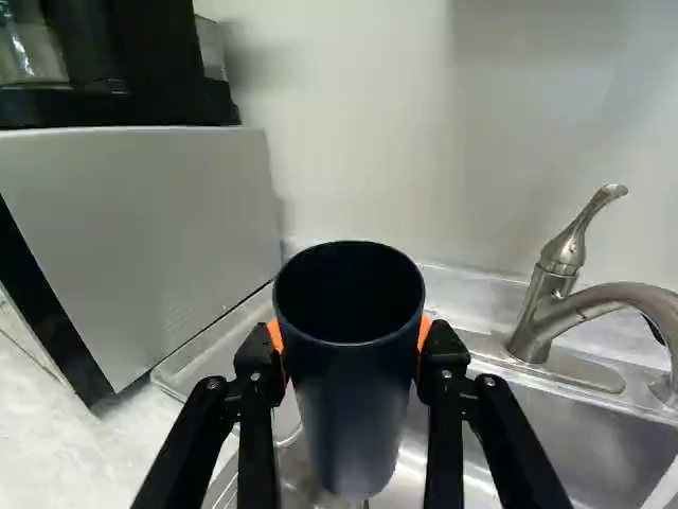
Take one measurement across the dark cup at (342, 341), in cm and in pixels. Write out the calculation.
Physical size: about 16.1 cm
Edge pixels: (323, 485), (356, 240)
Apparent size = sqrt((356 - 323)^2 + (485 - 240)^2) = 247 px
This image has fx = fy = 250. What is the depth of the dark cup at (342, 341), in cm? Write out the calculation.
Distance from the camera = focal length * physical size / apparent size = 250 * 16.1 / 247 = 16.3 cm
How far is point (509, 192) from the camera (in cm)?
40.6
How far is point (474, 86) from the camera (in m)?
0.368
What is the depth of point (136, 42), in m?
0.282
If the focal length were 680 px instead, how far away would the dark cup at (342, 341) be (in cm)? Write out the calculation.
Distance from the camera = focal length * physical size / apparent size = 680 * 16.1 / 247 = 44.3 cm
